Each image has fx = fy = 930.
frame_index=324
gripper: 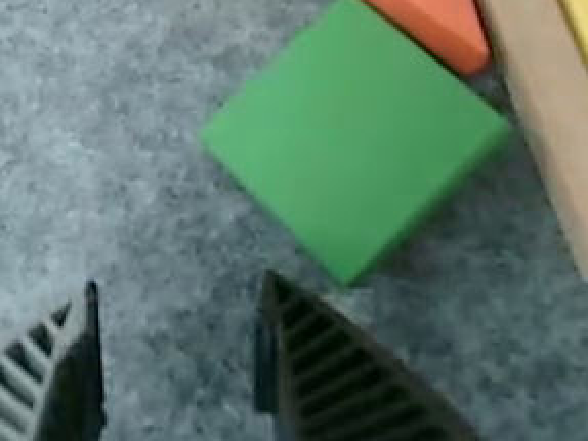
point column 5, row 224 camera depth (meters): 0.151
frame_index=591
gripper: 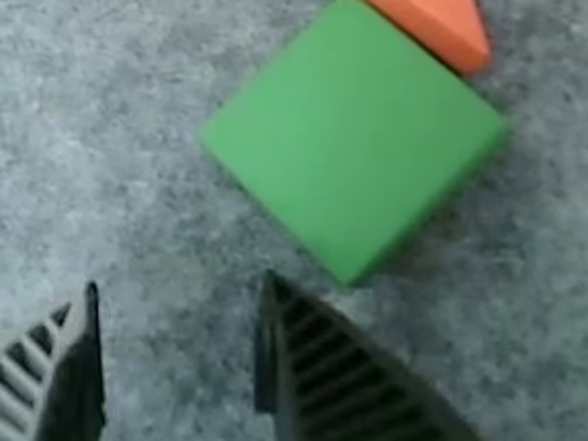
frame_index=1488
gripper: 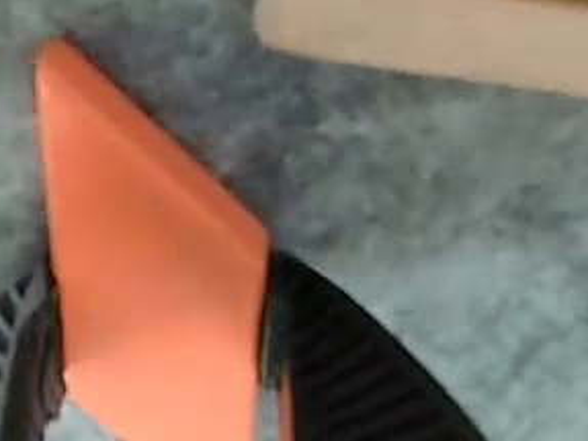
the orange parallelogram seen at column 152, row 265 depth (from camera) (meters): 0.103
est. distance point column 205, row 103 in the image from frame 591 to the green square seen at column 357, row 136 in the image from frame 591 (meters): 0.029
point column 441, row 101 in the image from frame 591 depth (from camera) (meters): 0.140
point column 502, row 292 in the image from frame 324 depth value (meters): 0.145
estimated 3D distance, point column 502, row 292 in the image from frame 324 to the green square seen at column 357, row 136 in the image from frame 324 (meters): 0.033
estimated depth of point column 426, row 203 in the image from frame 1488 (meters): 0.115
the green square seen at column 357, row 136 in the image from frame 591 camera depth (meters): 0.140
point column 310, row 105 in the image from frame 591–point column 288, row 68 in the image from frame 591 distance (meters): 0.007
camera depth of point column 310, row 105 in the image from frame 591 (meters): 0.141
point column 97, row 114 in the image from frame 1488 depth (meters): 0.091
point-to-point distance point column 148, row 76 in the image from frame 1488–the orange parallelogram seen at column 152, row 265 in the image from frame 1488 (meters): 0.022
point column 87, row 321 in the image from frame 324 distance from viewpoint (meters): 0.116
